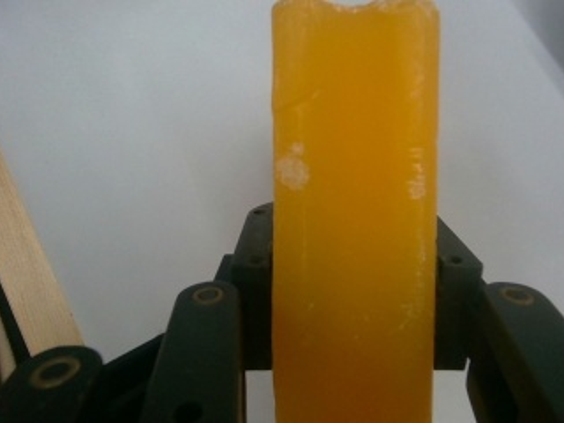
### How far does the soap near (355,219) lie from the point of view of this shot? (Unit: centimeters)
roughly 6.9 centimeters

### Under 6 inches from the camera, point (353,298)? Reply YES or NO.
YES

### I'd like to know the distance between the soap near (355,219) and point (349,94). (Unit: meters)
roughly 0.022 meters

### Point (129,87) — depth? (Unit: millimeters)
roughly 178 millimeters

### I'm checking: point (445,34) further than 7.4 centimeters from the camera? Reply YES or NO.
YES

